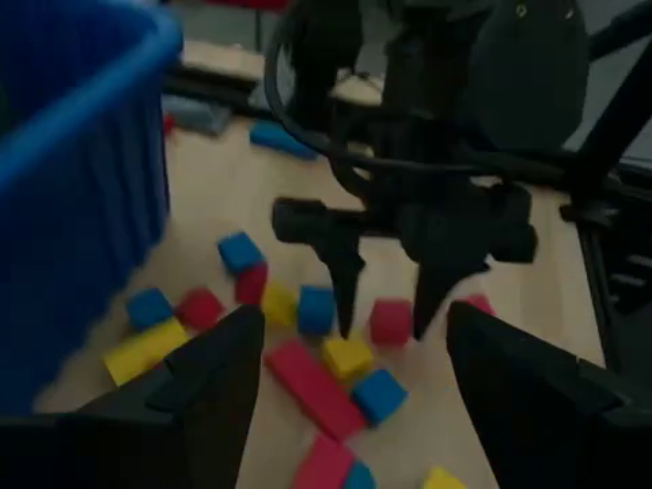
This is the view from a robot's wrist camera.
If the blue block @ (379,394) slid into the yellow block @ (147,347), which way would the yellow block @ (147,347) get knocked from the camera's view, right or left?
left
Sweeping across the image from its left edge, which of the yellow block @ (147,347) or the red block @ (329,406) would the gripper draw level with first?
the yellow block
